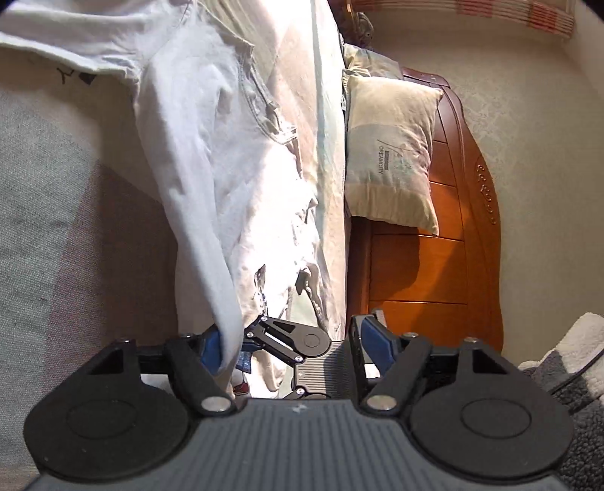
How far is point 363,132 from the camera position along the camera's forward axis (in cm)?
94.6

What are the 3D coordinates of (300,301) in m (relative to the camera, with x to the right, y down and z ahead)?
(0.002, 0.094, 0.546)

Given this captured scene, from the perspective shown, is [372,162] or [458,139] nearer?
[372,162]

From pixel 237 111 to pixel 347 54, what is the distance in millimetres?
1271

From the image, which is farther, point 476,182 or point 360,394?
point 476,182

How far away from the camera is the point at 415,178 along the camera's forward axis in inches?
35.41

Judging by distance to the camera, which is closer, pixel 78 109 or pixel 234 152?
pixel 78 109

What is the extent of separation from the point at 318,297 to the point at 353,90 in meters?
0.899

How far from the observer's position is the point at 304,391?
0.258 metres

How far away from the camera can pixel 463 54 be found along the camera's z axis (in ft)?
4.764

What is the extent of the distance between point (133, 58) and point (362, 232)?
37.97 inches

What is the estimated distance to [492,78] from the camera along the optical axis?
4.345 ft

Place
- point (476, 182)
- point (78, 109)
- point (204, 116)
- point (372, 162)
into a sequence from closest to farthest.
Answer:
point (78, 109) → point (204, 116) → point (372, 162) → point (476, 182)

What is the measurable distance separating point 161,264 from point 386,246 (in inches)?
36.01

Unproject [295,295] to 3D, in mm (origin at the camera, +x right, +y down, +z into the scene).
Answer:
(-7, 75, 511)

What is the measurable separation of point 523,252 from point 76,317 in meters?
1.479

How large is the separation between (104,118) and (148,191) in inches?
2.90

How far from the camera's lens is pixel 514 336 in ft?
3.014

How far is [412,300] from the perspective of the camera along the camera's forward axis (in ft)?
3.095

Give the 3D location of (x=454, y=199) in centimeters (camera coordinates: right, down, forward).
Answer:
(67.1, -23.3, 106.6)

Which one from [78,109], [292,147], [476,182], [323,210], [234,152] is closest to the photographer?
[78,109]

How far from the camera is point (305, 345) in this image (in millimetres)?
301

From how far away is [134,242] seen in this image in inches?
7.63
